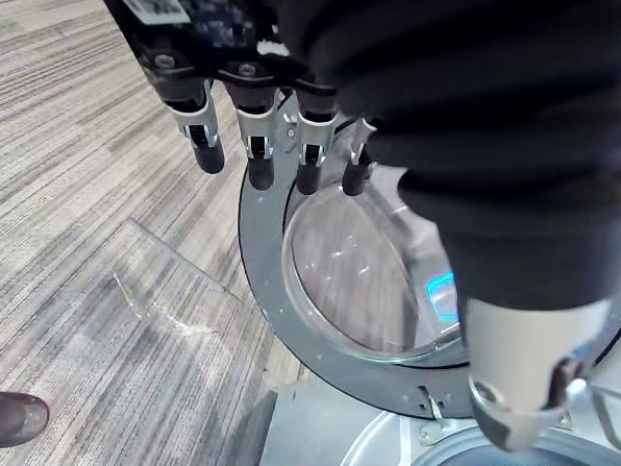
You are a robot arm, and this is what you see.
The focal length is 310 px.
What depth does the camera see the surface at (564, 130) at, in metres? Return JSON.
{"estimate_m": 0.046}
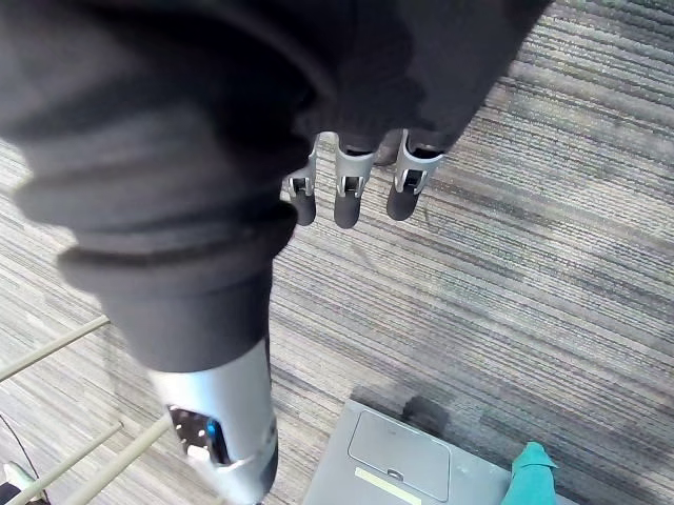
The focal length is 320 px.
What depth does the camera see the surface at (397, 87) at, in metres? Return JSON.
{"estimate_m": 0.068}
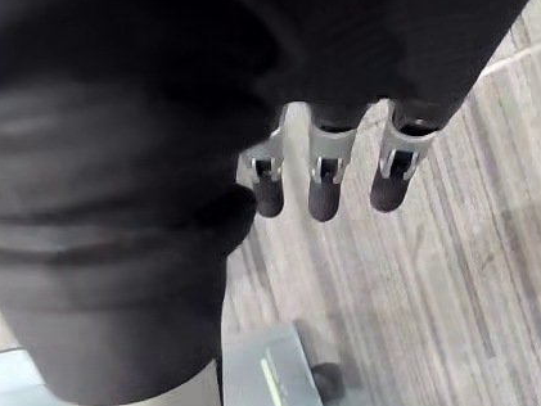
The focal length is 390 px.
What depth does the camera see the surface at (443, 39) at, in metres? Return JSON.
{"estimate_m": 0.072}
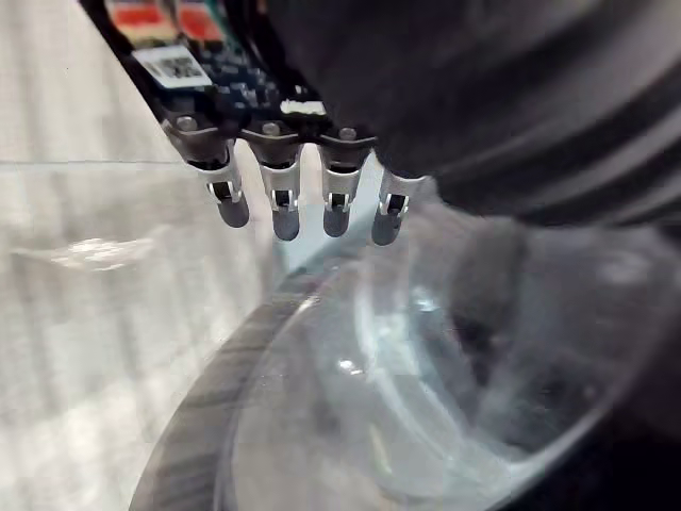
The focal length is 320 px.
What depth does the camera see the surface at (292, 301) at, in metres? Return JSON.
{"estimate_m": 0.305}
